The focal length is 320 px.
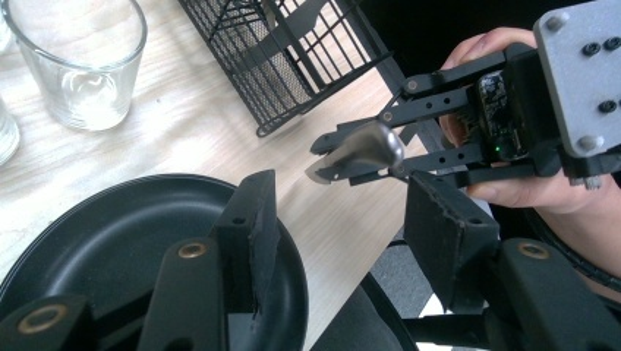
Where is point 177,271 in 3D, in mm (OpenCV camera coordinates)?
(-25, 18, 60)

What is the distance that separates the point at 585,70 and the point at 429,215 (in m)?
0.10

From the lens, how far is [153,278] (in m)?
0.24

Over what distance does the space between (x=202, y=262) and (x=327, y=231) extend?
306mm

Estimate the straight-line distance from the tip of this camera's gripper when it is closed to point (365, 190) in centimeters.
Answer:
30.1

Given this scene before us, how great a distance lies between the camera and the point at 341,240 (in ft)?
1.22

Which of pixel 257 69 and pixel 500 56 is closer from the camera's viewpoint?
pixel 500 56

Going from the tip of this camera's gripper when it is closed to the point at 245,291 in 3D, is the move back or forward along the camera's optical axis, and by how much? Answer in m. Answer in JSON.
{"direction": "back", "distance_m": 0.040}

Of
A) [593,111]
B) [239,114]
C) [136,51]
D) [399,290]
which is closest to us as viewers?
[593,111]

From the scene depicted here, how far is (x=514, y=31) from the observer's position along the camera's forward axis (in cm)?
18.1

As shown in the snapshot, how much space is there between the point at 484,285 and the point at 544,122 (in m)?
0.11

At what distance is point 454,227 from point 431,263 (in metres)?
0.02

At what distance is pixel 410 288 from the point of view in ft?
4.59

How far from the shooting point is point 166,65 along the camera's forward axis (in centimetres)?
30.1

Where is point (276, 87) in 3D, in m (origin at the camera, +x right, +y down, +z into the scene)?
(-0.040, -0.100, 0.360)

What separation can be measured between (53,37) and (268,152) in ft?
0.64

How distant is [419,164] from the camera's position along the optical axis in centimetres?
17.9

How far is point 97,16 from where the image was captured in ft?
0.67

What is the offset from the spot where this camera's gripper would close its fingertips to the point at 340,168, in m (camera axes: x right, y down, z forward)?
(0.007, -0.011, 0.066)

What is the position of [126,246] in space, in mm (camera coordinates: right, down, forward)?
(-139, 54, 237)

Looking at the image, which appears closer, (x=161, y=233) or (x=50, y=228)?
(x=50, y=228)

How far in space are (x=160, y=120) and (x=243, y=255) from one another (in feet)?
0.84

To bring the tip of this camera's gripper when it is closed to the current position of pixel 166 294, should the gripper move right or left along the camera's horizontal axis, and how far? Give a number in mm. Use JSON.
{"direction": "left", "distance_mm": 35}

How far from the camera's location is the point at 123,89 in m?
0.21

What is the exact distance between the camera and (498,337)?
64mm

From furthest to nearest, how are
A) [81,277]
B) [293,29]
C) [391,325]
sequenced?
[391,325] → [293,29] → [81,277]

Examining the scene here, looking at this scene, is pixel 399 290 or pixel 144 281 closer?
pixel 144 281
